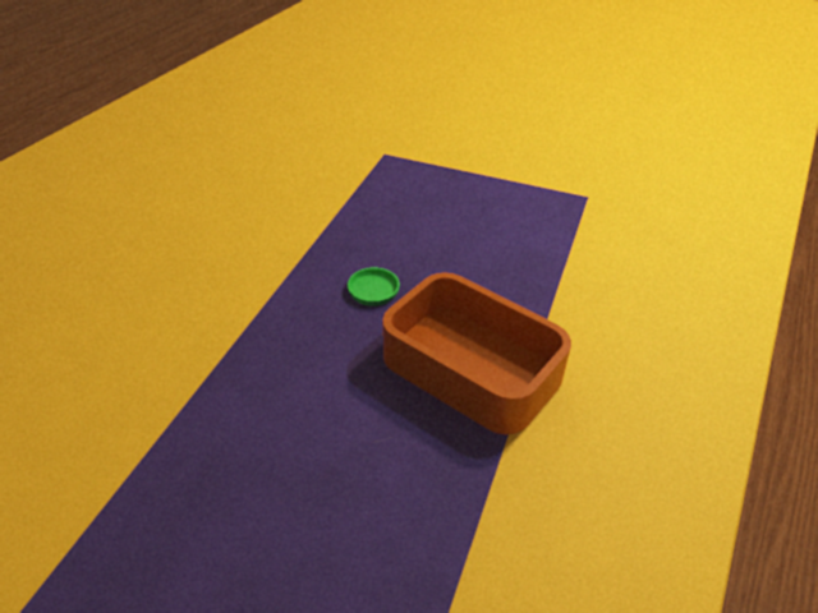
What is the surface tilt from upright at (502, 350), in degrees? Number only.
90
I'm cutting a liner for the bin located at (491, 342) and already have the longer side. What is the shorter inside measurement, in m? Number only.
0.091
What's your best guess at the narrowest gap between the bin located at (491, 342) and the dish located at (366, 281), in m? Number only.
0.037
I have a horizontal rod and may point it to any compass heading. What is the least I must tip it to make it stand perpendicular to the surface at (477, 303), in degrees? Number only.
0
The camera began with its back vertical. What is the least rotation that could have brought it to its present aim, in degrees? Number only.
42
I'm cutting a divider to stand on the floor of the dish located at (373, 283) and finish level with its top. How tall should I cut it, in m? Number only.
0.007
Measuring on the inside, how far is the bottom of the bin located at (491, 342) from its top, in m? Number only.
0.041
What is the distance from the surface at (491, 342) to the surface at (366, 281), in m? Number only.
0.158
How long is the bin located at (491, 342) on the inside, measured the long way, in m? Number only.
0.143
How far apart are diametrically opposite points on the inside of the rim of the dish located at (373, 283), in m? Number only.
0.051
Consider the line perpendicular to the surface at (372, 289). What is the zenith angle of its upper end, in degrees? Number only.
0
